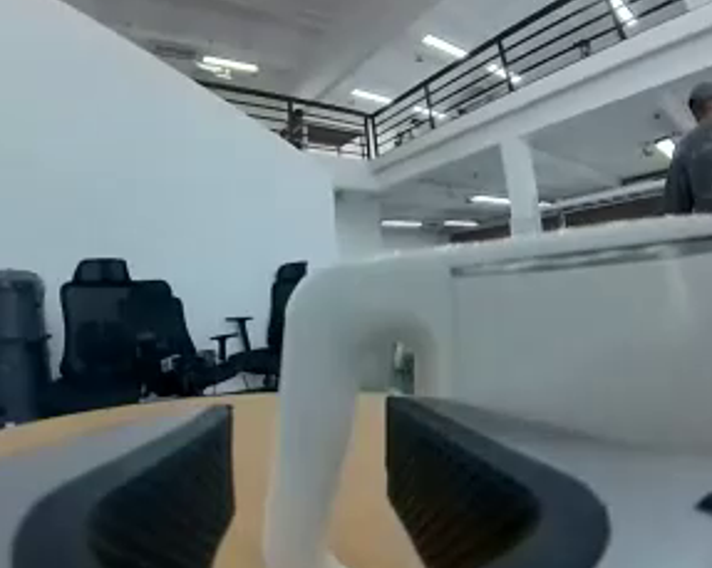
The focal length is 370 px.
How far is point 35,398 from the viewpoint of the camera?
1581mm

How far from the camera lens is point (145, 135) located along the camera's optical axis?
2554mm

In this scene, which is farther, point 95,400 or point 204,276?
point 204,276

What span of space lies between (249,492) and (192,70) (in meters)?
8.797

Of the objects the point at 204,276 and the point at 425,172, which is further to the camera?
the point at 425,172

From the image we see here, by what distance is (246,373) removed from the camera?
274.6 cm

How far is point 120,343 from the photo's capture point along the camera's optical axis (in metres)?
2.062

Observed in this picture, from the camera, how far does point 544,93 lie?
351.7cm

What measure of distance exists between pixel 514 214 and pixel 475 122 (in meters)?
1.235

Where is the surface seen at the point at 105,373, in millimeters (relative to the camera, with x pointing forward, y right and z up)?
(1994, -1492, -591)

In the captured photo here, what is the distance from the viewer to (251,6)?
5.580 m

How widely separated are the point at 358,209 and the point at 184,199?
4.775 meters

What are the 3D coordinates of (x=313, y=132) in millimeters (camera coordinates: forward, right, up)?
(5870, -678, 2516)

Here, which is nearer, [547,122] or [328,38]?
[547,122]

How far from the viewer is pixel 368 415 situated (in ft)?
2.250

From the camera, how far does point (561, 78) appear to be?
10.881ft

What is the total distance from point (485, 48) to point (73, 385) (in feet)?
18.367

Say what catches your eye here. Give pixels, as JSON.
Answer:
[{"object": "handle", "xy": [331, 425]}]
